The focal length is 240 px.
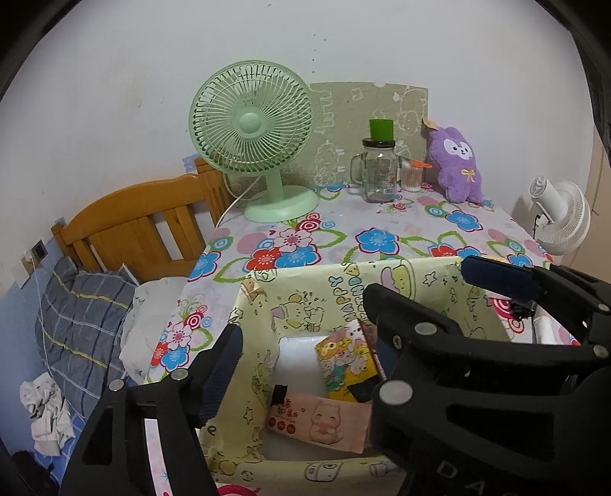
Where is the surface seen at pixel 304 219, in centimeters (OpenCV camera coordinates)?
(-0.7, -9.5, 46.4)

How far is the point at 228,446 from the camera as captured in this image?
0.326 ft

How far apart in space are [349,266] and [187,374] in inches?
5.57

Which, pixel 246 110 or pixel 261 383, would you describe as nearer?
pixel 261 383

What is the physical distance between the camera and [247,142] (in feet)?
1.072

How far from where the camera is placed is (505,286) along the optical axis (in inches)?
3.85

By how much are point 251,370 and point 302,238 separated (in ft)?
0.928

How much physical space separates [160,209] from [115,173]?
8.95 inches

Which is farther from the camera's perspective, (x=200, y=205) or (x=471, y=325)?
(x=200, y=205)

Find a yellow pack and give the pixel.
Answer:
(343,370)

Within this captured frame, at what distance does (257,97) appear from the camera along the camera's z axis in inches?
11.11

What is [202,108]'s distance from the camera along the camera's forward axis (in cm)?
28.7

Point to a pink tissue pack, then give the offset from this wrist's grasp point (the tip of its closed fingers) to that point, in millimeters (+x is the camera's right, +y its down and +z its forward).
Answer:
[320,417], offset (10, 78, 18)

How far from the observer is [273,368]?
0.687 feet

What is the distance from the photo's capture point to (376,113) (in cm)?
47.8

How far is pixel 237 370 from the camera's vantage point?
13.7 centimetres

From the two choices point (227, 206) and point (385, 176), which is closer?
point (385, 176)

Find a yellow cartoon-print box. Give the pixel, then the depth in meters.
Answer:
(343, 290), 0.193 meters

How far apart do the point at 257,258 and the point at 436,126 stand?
55.4 centimetres

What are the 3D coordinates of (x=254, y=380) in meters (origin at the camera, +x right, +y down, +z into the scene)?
(-0.039, 0.084, 0.157)
